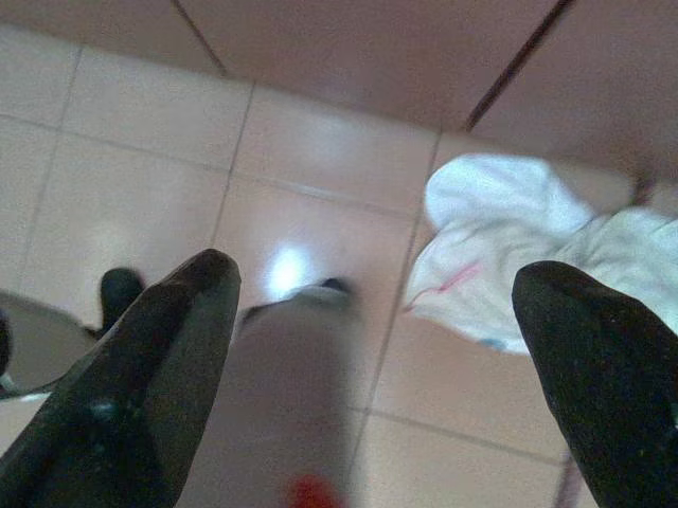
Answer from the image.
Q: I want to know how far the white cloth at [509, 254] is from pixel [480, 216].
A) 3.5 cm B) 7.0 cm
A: B
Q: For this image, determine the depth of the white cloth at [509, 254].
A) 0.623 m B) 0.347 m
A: A
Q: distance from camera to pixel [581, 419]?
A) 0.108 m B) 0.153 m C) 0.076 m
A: C
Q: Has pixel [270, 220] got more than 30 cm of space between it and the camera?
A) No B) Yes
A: B
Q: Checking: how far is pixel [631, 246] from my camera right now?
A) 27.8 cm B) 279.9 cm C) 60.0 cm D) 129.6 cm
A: C
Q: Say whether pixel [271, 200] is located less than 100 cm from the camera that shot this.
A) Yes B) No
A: A
